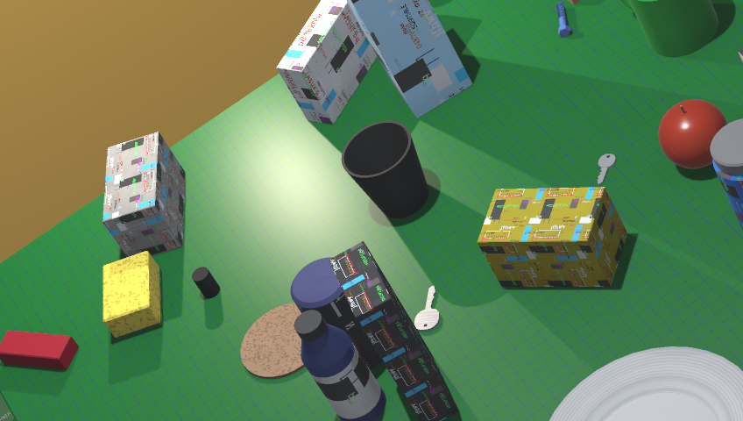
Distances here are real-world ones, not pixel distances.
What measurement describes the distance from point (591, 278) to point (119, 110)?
0.85 metres

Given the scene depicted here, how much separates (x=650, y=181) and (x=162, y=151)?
0.59 m

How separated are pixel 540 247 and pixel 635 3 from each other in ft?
1.07

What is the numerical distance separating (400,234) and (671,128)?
13.10 inches

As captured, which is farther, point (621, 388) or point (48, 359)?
point (48, 359)

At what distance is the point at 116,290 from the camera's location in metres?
3.01

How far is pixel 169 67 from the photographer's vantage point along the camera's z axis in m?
3.40

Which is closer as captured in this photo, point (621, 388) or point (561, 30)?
point (621, 388)

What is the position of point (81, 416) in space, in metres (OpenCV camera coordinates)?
(-0.316, 0.224, 2.955)

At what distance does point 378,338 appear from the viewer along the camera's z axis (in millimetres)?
2648

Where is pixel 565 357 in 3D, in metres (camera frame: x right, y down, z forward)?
(0.196, 0.148, 2.738)

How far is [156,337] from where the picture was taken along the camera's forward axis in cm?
299.1

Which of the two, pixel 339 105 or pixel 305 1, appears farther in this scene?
pixel 305 1

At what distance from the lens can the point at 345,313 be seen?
2.77 m

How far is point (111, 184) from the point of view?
3073 mm

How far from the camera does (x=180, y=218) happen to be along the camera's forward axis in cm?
309.1

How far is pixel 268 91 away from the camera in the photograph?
3.19m
